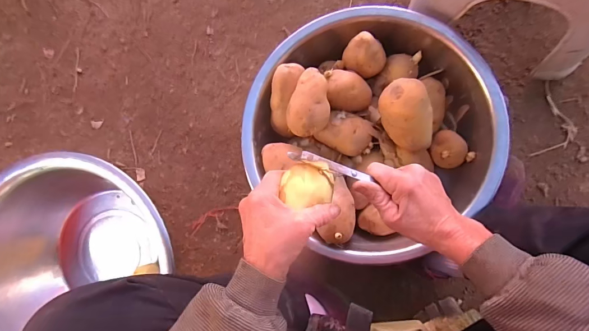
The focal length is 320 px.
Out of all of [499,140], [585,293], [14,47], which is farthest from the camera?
[14,47]

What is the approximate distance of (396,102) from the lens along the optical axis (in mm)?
480

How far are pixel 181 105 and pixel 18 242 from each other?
42.8 cm

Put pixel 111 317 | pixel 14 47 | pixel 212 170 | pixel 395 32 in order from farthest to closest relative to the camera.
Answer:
1. pixel 14 47
2. pixel 212 170
3. pixel 395 32
4. pixel 111 317

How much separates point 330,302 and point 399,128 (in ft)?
1.034

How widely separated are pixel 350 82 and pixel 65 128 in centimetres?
65.4

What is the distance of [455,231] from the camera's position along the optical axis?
1.080 feet

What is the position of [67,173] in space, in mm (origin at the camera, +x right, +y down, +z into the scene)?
(-482, 16, 685)

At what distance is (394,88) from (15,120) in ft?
2.773

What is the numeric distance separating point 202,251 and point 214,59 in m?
0.404

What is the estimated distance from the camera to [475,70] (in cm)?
47.8

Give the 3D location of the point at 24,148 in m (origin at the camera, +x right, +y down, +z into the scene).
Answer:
(-0.628, -0.040, 0.752)

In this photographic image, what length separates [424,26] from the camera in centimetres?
48.4

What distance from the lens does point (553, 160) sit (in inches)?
22.09

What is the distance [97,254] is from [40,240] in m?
0.114

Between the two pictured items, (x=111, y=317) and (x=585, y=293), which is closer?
(x=585, y=293)

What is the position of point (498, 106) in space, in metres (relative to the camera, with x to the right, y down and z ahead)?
(0.297, -0.086, 0.470)

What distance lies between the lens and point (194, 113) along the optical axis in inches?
26.83

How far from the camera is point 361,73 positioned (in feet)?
1.706

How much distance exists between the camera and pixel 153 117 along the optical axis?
70.1 cm

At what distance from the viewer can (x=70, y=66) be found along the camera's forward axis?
739 millimetres

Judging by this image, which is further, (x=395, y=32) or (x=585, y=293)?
(x=395, y=32)

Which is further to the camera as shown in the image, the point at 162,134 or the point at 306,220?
the point at 162,134
